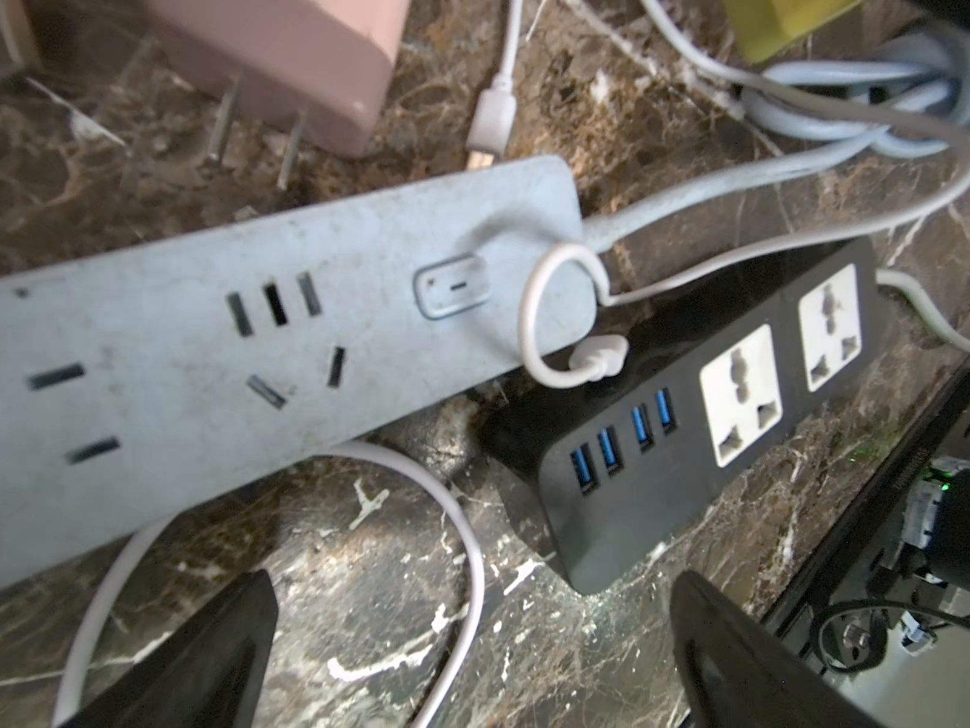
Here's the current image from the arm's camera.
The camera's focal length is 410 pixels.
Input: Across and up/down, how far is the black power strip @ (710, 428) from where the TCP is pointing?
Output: 0.075 m right, then 0.014 m up
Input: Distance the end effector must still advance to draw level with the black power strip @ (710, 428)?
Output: 0.042 m
